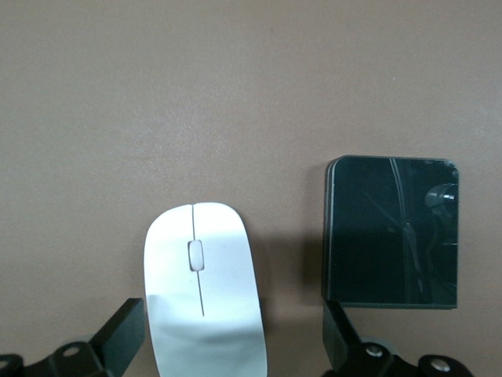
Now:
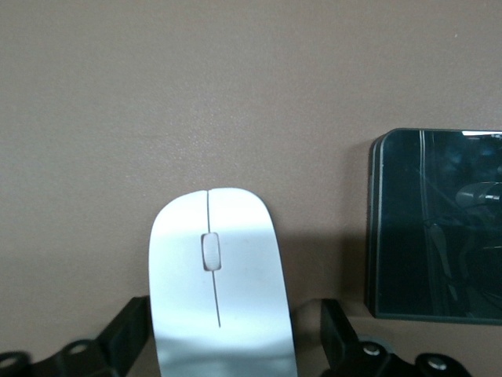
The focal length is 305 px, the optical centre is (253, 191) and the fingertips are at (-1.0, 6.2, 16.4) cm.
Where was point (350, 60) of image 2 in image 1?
[310, 96]
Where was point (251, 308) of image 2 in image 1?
[228, 300]
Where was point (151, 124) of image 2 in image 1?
[144, 147]
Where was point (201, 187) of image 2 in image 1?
[187, 201]
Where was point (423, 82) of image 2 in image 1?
[369, 115]
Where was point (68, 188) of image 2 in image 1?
[70, 201]
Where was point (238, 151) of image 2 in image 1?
[217, 171]
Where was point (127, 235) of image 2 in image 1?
[123, 242]
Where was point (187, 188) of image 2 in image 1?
[174, 202]
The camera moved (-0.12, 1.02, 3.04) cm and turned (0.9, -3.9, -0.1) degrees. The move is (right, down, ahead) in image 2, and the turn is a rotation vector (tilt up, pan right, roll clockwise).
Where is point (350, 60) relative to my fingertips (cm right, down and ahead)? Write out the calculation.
Match in image 1: (310, 96)
Lens distortion: small
Corrected for the turn = (310, 96) rotated by (-0.9, 3.9, 0.1) degrees = (332, 100)
Shift in y = 100 - 60 = 40 px
Pixels from centre = 100 - 191 = -91 px
Depth = (focal length · move down - pixels from centre · move ahead) / shift = (305 · 1.02 - (-91) · 3.04) / 40 = (311.1 - (-276.64)) / 40 = 587.74 / 40 = 14.7 cm
Right of the camera = (x - centre x) · depth / focal length = (350 - 253) · 14.7 / 305 = 4.7 cm
Down from the camera = (y - centre y) · depth / focal length = (60 - 191) · 14.7 / 305 = -6.3 cm
From the fingertips = (right, down, depth) - fingertips = (4.7, -6.3, 14.7) - (-1.0, 6.2, 16.4) = (5.7, -12.5, -1.7) cm
Between the fingers? no
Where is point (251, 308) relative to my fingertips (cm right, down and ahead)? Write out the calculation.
Match in image 1: (228, 300)
Lens distortion: small
Corrected for the turn = (228, 300) rotated by (-0.9, 3.9, 0.1) degrees = (249, 305)
Shift in y = 305 - 308 = -3 px, too small to triangulate
Depth by eye ≈ 12.5 cm
Right of the camera = (x - centre x) · depth / focal length = (251 - 253) · 12.5 / 305 = -0.1 cm
Down from the camera = (y - centre y) · depth / focal length = (308 - 191) · 12.5 / 305 = 4.8 cm
From the fingertips = (right, down, depth) - fingertips = (-0.1, 4.8, 12.5) - (-1.0, 6.2, 16.4) = (0.9, -1.4, -3.9) cm
Between the fingers? maybe
